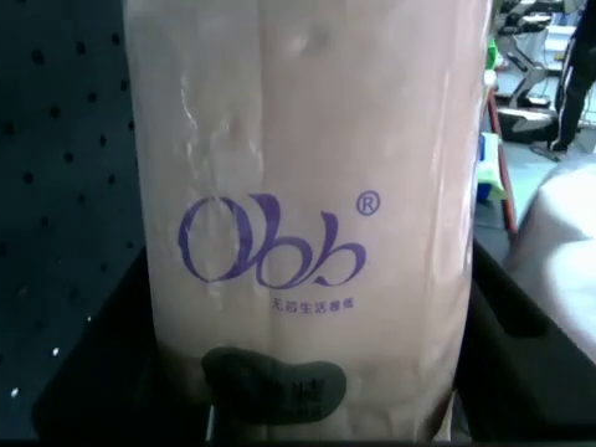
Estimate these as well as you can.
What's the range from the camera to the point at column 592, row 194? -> 0.226 meters or so.
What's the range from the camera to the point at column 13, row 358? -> 0.220 meters or so.
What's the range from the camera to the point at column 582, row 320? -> 0.155 meters or so.
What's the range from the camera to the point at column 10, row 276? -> 0.211 meters or so.
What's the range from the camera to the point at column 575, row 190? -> 0.230 meters or so.
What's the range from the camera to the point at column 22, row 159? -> 0.206 meters or so.
